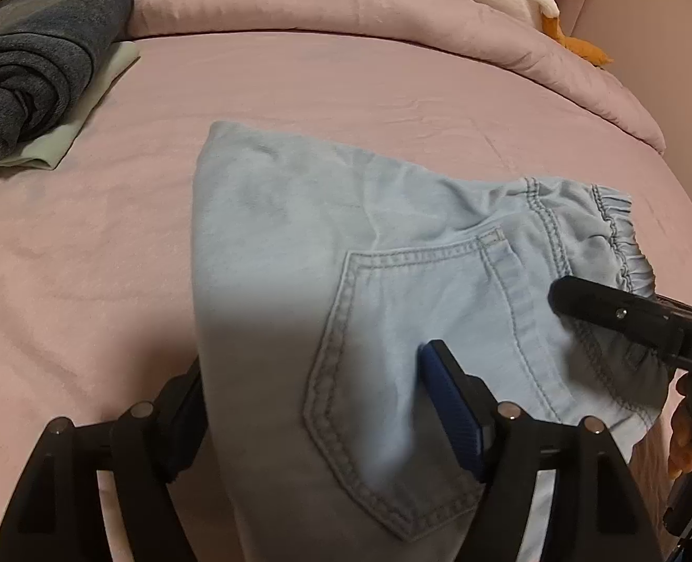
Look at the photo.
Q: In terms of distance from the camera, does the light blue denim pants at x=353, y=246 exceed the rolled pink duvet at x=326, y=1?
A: No.
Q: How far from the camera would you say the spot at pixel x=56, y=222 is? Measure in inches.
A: Around 4.4 in.
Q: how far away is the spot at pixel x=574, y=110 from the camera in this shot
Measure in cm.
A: Around 34.4 cm.
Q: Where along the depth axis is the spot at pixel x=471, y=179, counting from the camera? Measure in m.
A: Around 0.184 m.
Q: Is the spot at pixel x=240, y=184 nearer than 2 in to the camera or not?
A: No.
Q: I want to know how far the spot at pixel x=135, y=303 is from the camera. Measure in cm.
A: Around 10.6 cm.
